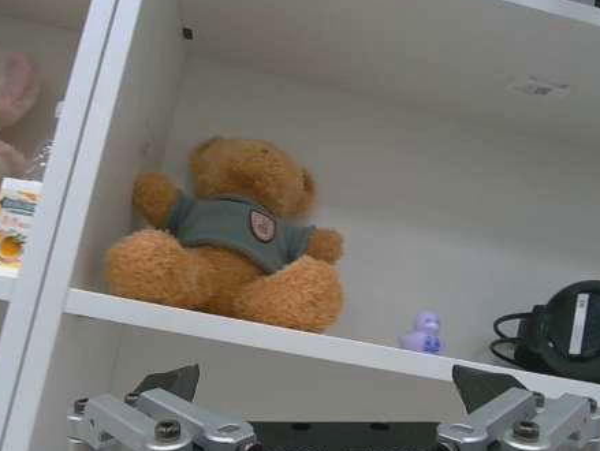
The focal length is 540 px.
<question>From the camera's point of view, is point (412, 90) more than 100 cm away? (yes/no)</question>
<answer>No.</answer>
<question>what is distance of point (110, 89) to the camera
Report lengths in cm. A rough figure will do. Reply in plain English.</question>
<answer>From the lens, point (110, 89) is about 43 cm away.</answer>
<question>Point (108, 304) — depth (cm)? A rough figure will do. Reply in plain English.</question>
<answer>The camera is separated from point (108, 304) by 39 cm.</answer>
<question>What depth does the camera see point (315, 368) at (cm)? A rough figure will do. Reply in plain English.</question>
<answer>The z-distance from the camera to point (315, 368) is 64 cm.</answer>
